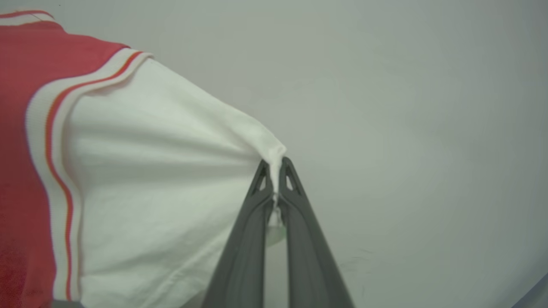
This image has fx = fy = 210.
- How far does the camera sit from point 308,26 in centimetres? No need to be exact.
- 35 centimeters
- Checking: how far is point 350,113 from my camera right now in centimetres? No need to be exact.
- 37 centimeters
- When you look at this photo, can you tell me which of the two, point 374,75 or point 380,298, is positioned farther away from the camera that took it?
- point 380,298
